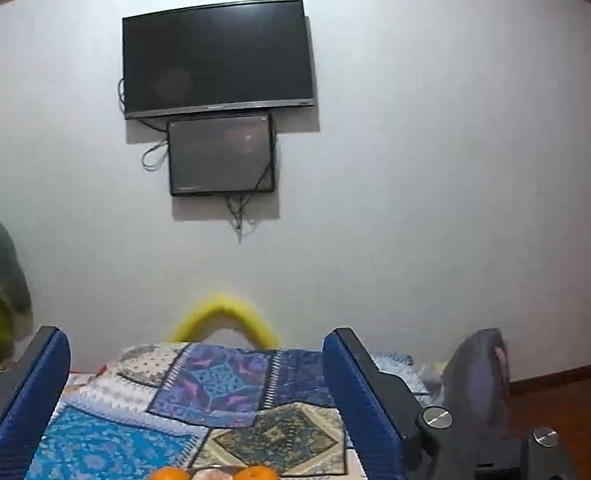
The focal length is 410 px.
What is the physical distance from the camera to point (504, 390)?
1435 millimetres

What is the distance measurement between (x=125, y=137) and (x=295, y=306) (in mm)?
956

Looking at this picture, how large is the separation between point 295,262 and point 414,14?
3.730ft

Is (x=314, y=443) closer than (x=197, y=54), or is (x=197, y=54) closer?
(x=314, y=443)

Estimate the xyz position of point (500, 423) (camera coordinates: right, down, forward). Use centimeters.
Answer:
(86.1, 70.8, 138.5)

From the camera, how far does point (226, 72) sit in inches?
55.95

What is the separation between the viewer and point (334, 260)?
1592 millimetres

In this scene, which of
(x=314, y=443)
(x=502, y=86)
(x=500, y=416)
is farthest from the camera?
(x=502, y=86)

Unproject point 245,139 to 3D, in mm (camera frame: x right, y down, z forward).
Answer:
(-171, -360, 1450)

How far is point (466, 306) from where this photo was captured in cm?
163.7

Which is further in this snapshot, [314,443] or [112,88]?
[112,88]

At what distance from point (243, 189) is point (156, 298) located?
1.873 feet

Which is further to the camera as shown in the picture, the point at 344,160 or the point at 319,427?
the point at 344,160

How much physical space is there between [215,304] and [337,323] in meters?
0.493

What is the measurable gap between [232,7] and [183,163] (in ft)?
2.122

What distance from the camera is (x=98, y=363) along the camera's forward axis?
1.610 meters

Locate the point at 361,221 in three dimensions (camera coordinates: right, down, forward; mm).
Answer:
(254, -69, 1577)

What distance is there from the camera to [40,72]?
4.760ft

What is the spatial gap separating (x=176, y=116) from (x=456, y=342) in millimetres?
1472

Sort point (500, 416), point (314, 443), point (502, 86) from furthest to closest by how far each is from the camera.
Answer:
point (502, 86) > point (500, 416) > point (314, 443)

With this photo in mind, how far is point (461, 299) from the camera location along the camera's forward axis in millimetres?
1631

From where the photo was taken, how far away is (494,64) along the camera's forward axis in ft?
4.979

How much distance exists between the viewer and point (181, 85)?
1420mm
